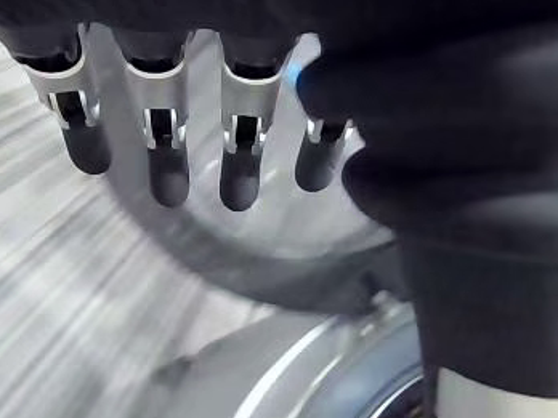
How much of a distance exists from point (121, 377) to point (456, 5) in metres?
0.638

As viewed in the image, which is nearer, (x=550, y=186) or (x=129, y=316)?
(x=550, y=186)

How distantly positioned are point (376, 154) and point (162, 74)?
0.083 metres

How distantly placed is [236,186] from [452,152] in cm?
11.8

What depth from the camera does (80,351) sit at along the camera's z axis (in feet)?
1.911

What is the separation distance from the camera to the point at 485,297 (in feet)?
0.218

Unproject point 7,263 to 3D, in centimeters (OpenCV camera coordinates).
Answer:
(-33.2, 6.7, 57.6)

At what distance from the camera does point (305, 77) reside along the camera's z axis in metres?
0.068

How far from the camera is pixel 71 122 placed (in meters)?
0.142

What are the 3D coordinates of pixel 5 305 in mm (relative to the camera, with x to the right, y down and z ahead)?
(-322, 113, 551)

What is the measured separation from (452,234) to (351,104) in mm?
21

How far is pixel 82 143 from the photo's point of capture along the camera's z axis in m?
0.149

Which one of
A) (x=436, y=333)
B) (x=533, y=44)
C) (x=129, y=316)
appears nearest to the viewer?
(x=533, y=44)

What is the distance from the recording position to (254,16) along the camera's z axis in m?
0.076

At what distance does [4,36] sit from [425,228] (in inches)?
3.33

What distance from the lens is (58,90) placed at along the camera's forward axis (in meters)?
0.128

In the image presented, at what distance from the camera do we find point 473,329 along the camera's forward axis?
71 mm

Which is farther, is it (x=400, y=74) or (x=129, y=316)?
(x=129, y=316)

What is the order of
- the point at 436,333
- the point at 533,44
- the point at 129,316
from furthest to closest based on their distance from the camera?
the point at 129,316, the point at 436,333, the point at 533,44

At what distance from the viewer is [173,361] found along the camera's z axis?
0.663 meters

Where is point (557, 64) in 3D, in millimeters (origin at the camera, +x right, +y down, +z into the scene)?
(27, -14, 49)

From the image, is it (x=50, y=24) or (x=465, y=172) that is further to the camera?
(x=50, y=24)

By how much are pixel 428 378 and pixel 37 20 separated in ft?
0.310
